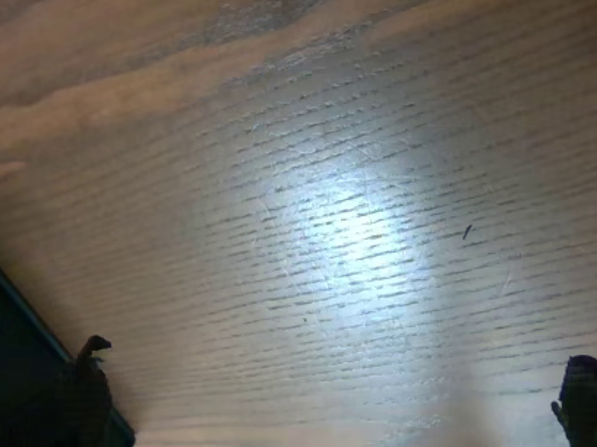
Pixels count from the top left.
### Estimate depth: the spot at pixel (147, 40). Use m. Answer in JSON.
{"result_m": 0.157}

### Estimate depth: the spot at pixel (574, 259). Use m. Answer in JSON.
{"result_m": 0.165}

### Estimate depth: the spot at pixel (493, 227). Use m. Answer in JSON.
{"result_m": 0.166}

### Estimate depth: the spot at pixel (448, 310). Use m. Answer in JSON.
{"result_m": 0.189}

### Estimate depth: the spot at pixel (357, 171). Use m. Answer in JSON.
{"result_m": 0.166}

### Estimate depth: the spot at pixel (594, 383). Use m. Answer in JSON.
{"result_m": 0.080}

